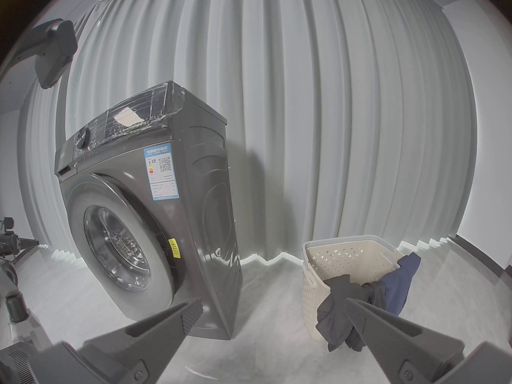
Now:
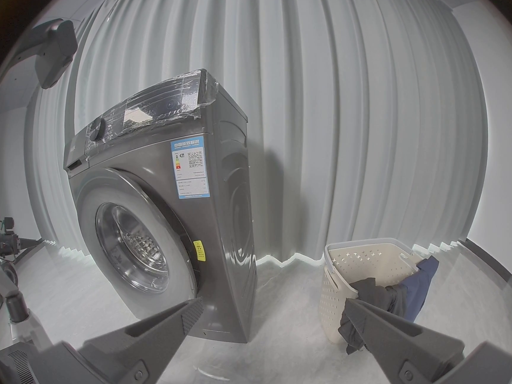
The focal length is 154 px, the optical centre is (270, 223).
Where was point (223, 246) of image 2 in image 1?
[195, 244]
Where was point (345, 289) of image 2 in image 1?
[319, 286]
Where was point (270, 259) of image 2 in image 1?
[257, 258]
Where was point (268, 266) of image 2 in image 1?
[254, 265]
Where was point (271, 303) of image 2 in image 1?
[255, 301]
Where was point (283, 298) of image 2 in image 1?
[267, 296]
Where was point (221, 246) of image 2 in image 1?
[194, 244]
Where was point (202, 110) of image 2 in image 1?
[169, 119]
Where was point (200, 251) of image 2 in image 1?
[175, 248]
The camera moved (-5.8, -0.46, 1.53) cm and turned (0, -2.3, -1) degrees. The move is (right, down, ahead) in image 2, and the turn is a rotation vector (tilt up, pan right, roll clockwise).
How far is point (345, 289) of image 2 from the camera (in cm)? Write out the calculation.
Match in image 1: (319, 286)
Lens distortion: too large to triangulate
Estimated depth ≈ 38.8 cm
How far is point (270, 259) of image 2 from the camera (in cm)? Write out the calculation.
Match in image 1: (257, 258)
Lens distortion: small
With the camera's turn undone = (257, 258) rotated by (0, 2.3, 1) degrees = (263, 258)
Disparity in x = 263 − 270 = -7 px, too small to triangulate
Estimated depth ≈ 104.2 cm
